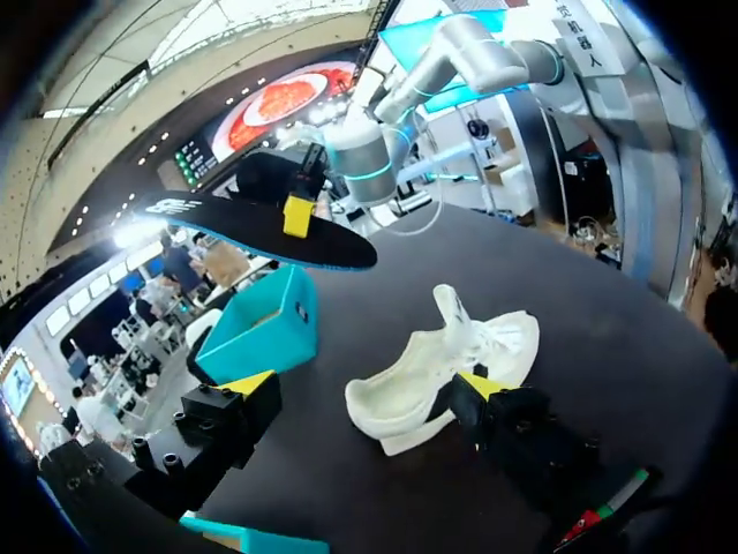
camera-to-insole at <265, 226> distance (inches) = 7.9
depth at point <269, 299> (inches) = 33.4
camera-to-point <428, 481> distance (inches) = 8.6
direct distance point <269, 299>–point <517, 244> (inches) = 32.3
